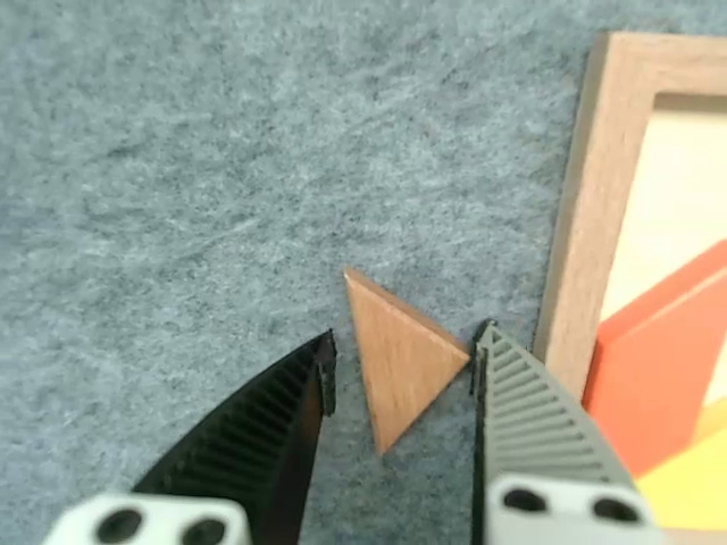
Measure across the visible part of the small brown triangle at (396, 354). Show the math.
Physical size: about 2.3 cm
Opposite edges: (360, 361), (461, 343)
Size in the image = sqrt((461 - 360)^2 + (361 - 343)^2) = 103 px
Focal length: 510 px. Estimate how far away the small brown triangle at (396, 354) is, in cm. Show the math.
Depth = focal length * physical size / size in the image = 510 * 2.3 / 103 = 11.4 cm
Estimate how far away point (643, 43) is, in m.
0.091
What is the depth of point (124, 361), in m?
0.127
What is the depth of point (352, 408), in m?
0.130
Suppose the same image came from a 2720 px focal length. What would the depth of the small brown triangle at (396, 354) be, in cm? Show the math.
Depth = focal length * physical size / size in the image = 2720 * 2.3 / 103 = 60.7 cm
